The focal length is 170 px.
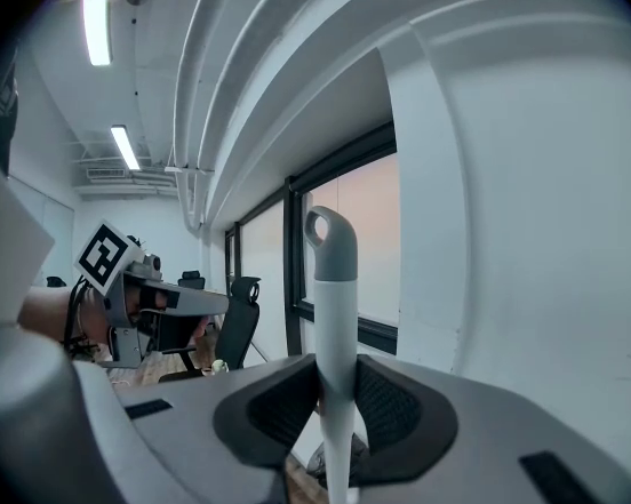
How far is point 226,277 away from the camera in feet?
10.687

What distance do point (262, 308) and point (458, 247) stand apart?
1896mm

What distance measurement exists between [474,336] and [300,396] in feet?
0.974

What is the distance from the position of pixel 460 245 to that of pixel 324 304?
0.759 ft

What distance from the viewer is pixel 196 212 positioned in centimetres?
257.6

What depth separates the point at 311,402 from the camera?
8.4 cm

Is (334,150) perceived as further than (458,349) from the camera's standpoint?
Yes

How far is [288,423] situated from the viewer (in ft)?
0.208

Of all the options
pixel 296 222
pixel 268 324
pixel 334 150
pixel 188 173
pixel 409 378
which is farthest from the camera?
pixel 268 324

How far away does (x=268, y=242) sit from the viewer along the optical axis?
1662 mm

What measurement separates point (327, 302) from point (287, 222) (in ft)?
3.640

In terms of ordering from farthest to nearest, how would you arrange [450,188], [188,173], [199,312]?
[188,173]
[450,188]
[199,312]

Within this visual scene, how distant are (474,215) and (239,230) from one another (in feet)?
9.044

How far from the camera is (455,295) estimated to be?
19.7 centimetres

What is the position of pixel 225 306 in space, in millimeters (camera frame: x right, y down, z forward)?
(-119, 69, 208)

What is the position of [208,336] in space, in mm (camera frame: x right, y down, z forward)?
(-1811, 1349, 2466)

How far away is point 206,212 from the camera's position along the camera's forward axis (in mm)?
2784

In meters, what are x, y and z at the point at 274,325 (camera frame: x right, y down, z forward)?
(-0.395, 0.683, 1.535)

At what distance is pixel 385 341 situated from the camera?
0.585m

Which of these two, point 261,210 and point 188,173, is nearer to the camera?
point 188,173

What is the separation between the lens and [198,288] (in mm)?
3012

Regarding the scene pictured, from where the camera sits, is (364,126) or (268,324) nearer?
(364,126)

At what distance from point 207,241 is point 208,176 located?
2510mm
